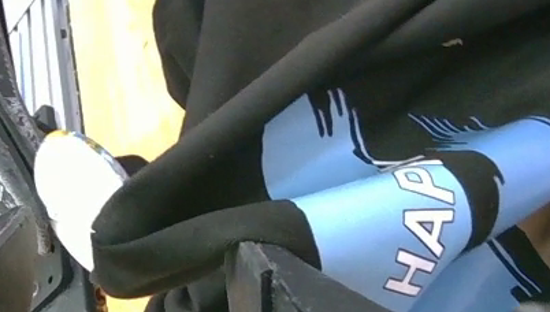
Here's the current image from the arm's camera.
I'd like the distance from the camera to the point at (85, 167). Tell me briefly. The camera is 13.7 cm from the point at (85, 167).
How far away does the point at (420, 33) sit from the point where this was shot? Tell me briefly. It's 16.0 cm away.
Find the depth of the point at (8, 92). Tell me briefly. Approximately 15.5 cm.
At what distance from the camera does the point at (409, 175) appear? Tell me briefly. Approximately 14.0 cm.
